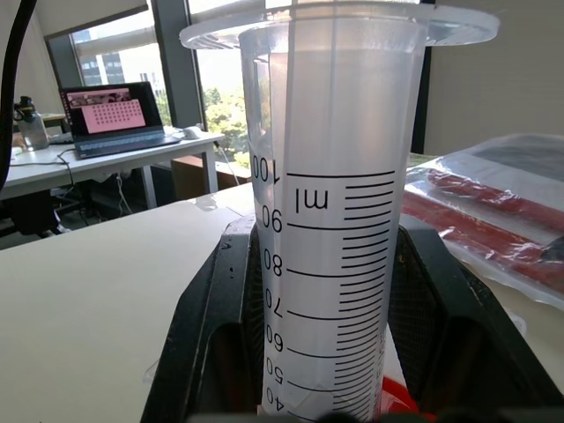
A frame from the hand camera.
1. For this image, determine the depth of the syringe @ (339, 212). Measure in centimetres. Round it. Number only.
7
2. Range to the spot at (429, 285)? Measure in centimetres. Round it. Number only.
6
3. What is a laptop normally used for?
Computing tasks, such as writing and browsing
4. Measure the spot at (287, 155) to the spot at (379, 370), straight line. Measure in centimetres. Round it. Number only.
6
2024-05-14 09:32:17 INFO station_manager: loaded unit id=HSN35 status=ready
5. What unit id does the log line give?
HSN35
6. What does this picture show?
A close-up of a translucent plastic cylinder with upside-down ml markings between black gripper fingers, above a pale table in a bright room with a laptop on a desk by the windows.
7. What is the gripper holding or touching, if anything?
A clear plastic cylinder with measurement markings
